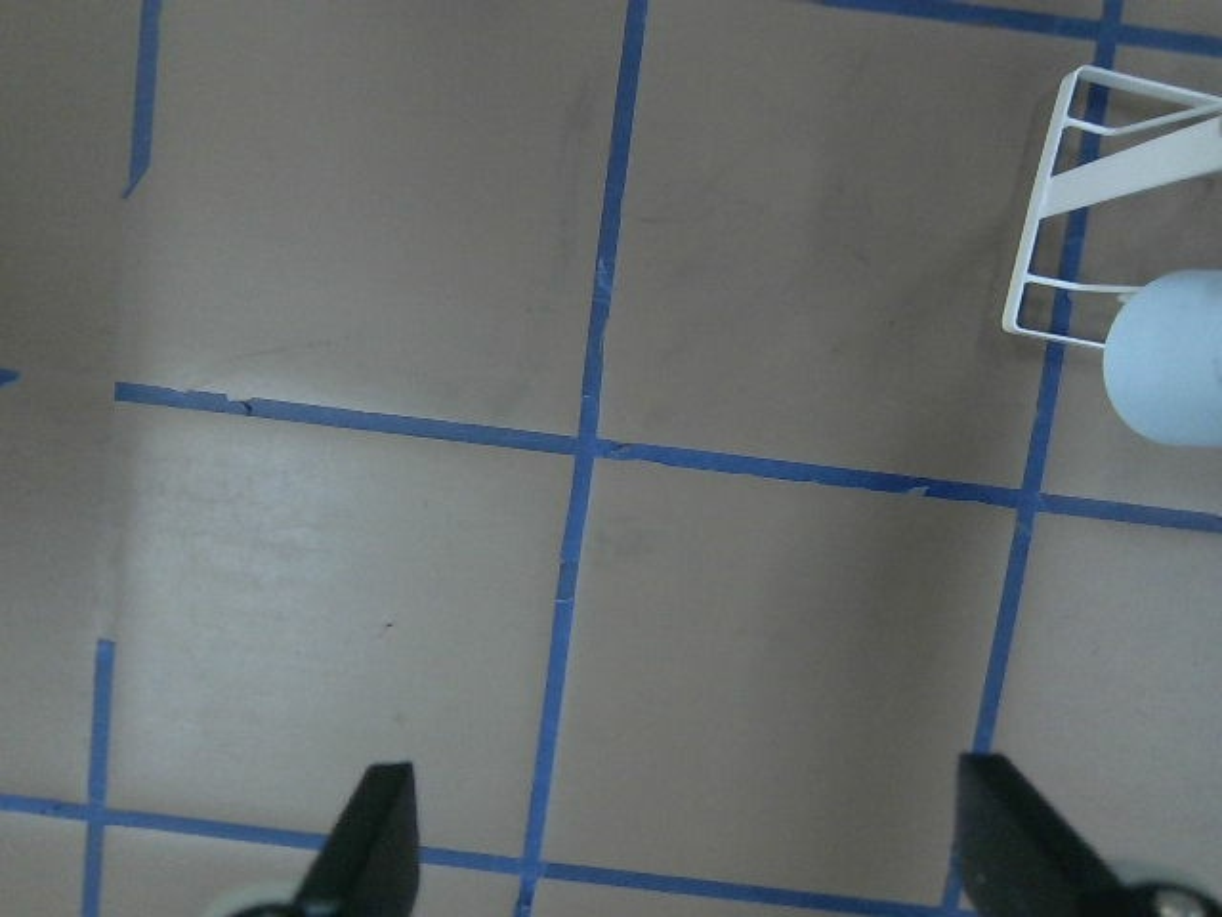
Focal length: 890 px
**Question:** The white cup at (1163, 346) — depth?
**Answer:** 35 cm

